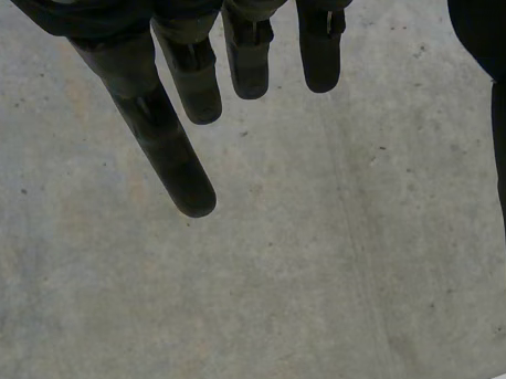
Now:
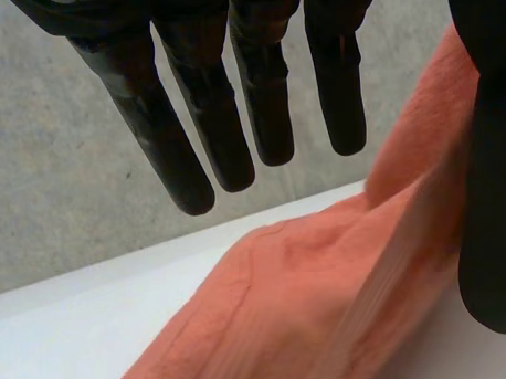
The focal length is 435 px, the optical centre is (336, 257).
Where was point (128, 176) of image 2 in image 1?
out of view
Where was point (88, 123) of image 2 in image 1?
[233, 351]
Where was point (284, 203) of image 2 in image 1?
out of view
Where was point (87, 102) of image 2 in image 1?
[234, 334]
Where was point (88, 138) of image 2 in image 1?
[231, 364]
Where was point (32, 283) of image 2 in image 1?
out of view
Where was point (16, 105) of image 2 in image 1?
[180, 340]
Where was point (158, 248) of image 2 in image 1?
out of view
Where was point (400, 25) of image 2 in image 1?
[493, 253]
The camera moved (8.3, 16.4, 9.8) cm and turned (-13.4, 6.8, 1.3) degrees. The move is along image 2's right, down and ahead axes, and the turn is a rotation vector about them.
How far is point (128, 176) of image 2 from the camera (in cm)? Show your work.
Match in image 1: out of view, so can't triangulate
Estimated depth ≈ 57.6 cm
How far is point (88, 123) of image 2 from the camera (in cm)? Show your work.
Match in image 1: (233, 351)
Lens distortion: small
Without the rotation = (233, 351) rotated by (13.4, -6.8, -1.3) degrees = (181, 252)
Parallax in y = 252 − 123 = 129 px
Pixels from centre = 252 − 257 = -5 px
Depth = (focal length × move down − pixels from centre × move ahead) / parallax = (435 × 16.4 − (-5) × 9.8) / 129 = (7134 − (-49)) / 129 = 7183 / 129 = 55.7 cm
